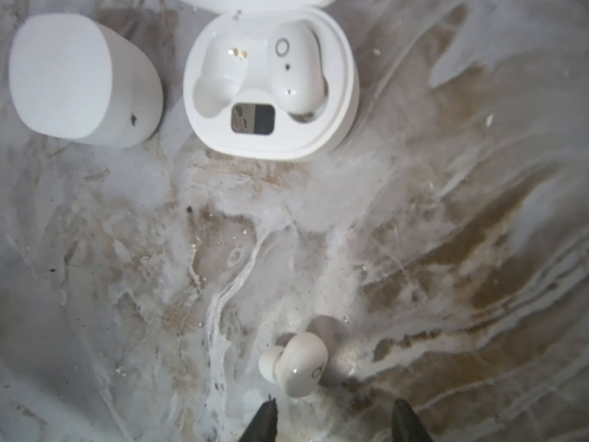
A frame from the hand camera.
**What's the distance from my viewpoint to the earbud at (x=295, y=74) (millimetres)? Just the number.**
79

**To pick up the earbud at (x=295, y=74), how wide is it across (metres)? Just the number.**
0.014

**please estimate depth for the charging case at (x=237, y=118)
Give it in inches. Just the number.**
3.6

